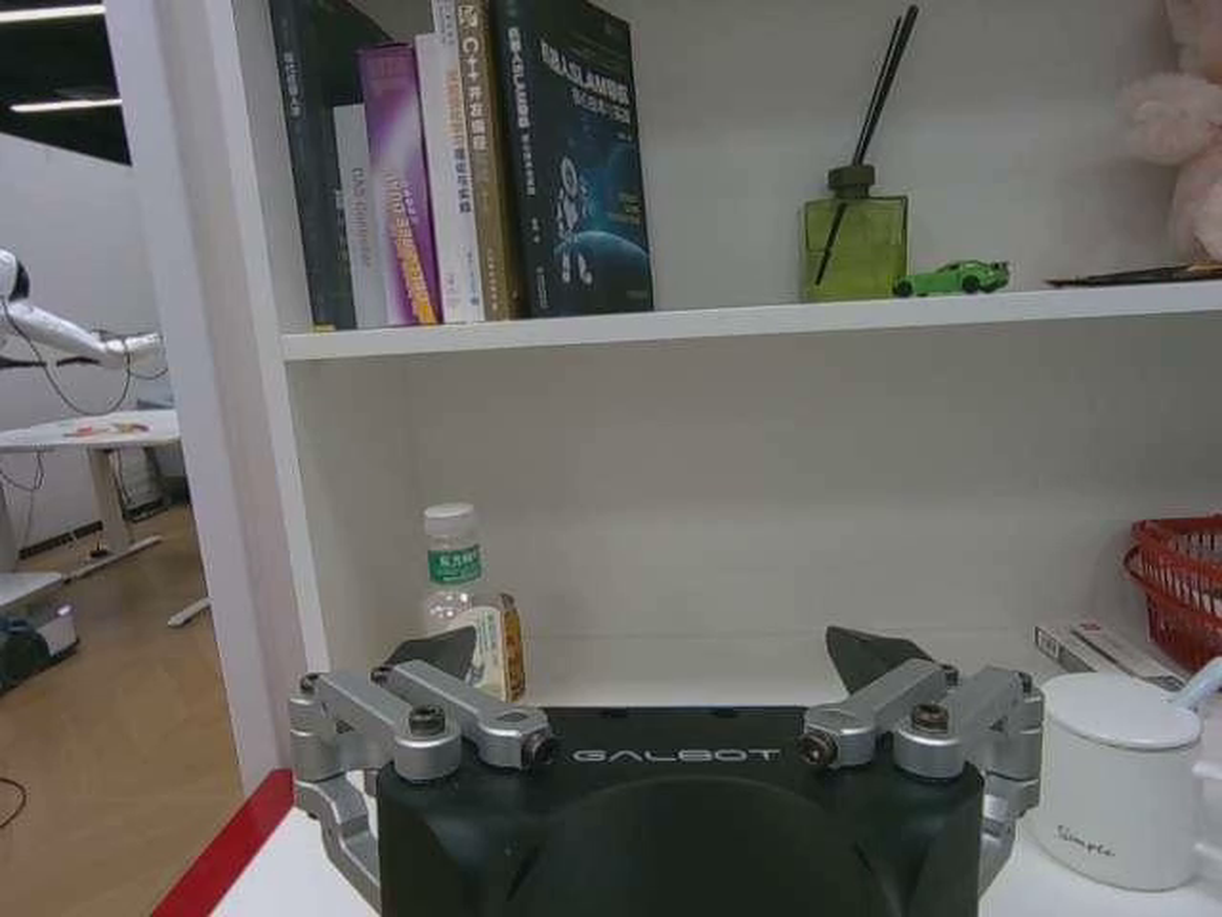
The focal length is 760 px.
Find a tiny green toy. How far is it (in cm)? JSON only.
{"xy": [953, 277], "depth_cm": 50.4}
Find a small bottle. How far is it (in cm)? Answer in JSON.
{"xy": [455, 595], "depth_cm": 55.8}
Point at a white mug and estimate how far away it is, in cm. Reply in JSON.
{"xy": [1127, 774], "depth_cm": 40.6}
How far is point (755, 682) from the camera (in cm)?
67.1
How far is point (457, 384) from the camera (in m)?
0.731
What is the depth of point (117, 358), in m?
2.406
